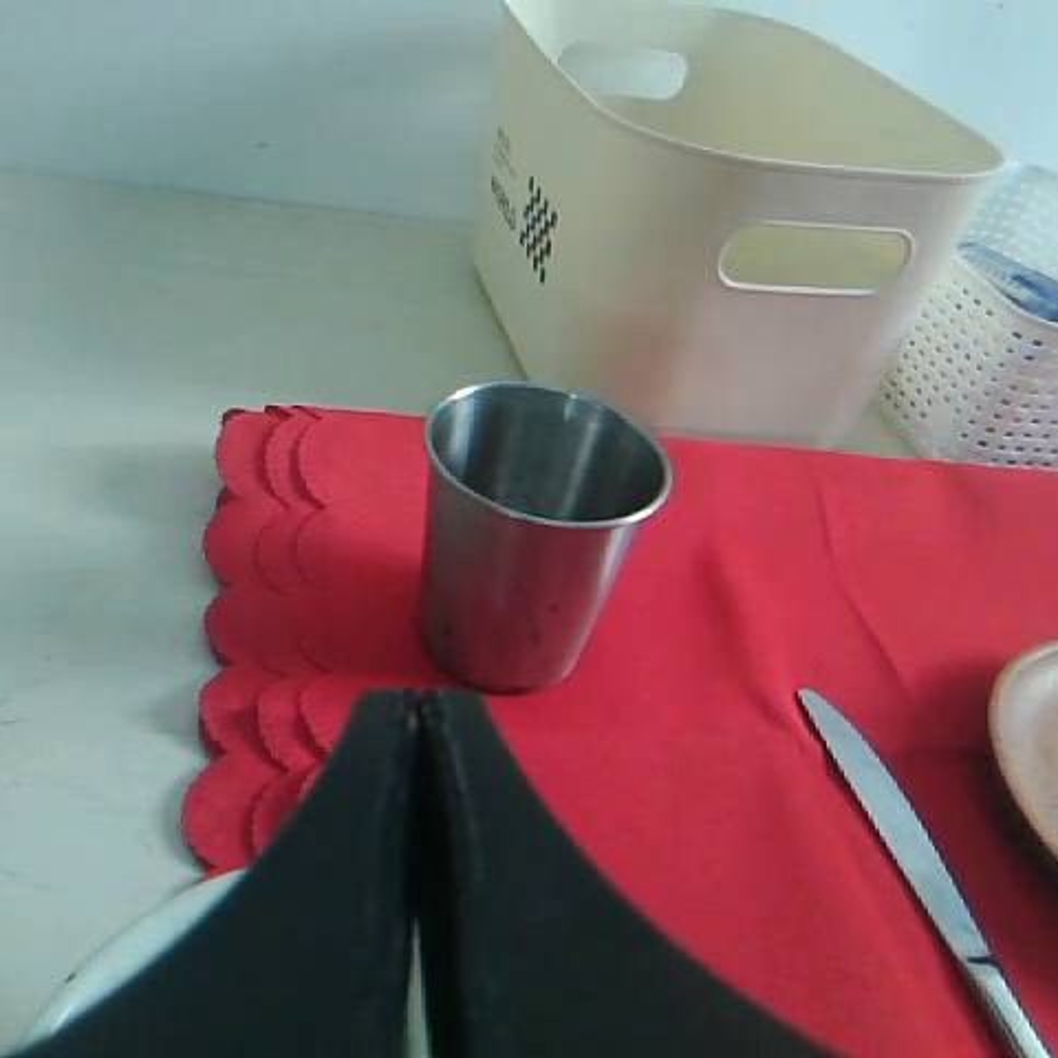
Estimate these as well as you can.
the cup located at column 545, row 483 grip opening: 6.2 cm
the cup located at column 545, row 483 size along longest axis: 9.7 cm
